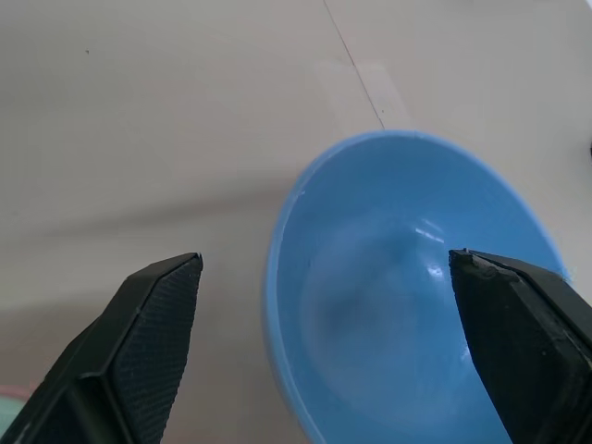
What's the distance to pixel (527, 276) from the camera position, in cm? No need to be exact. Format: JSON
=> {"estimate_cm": 7}
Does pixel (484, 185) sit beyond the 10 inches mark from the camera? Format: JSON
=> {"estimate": false}
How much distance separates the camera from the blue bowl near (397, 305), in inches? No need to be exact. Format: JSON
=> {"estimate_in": 7}
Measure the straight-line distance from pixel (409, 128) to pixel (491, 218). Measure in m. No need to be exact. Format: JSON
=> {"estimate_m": 0.09}
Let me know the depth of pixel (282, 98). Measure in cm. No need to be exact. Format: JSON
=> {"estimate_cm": 21}
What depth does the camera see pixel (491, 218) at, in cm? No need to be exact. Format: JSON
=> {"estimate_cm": 18}
